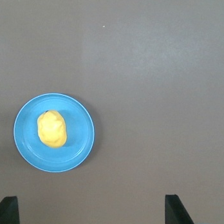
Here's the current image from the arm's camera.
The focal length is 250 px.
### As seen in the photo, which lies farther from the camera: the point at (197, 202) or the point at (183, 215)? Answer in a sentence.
It would be the point at (197, 202).

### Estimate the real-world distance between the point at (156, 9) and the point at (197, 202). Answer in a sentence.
They're about 502 millimeters apart.

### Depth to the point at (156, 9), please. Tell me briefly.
Roughly 590 millimeters.

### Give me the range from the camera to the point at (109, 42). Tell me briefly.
Roughly 600 millimeters.

